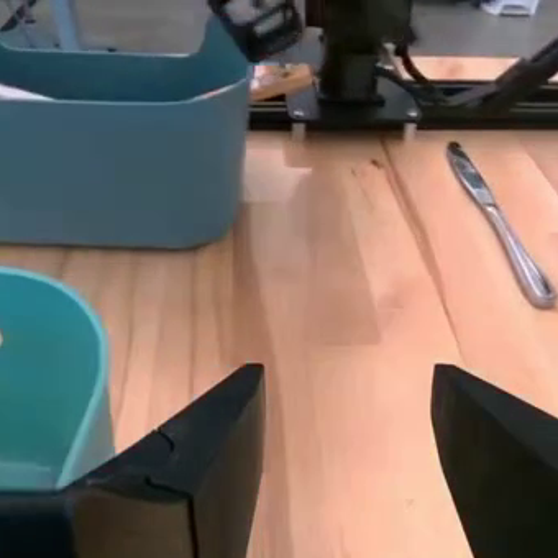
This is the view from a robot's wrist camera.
My camera shows the teal bin at pixel (104, 166); should I move up or down in this frame to point straight at it? Reply in plain English.
Shift up.
What's the left-right separation from the fingertips to the silver knife at pixel (534, 281)? Reply in plain English.
That's 0.147m right.
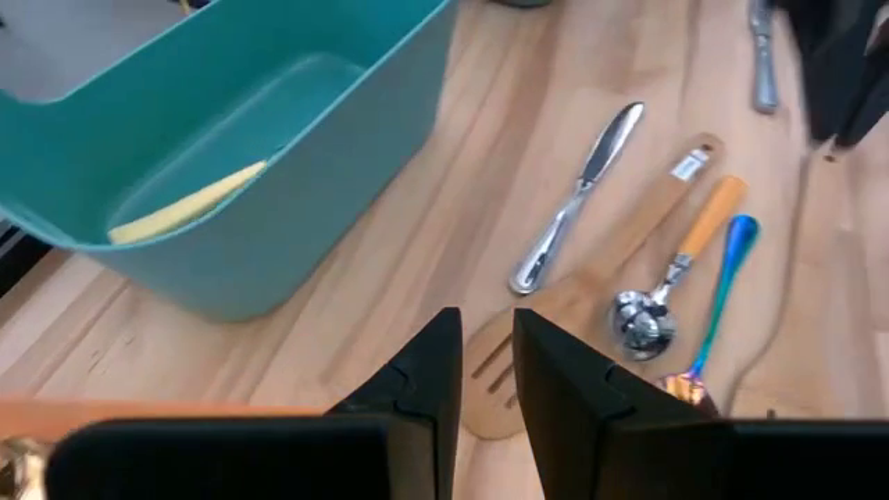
My camera shows the small spoon at pixel (684, 384); should I move up or down in this frame to point straight at it? Reply in plain English.
Shift down.
What's the left-right separation from the fingertips to the small spoon at pixel (684, 384)? Reply in plain English.
That's 0.126m right.
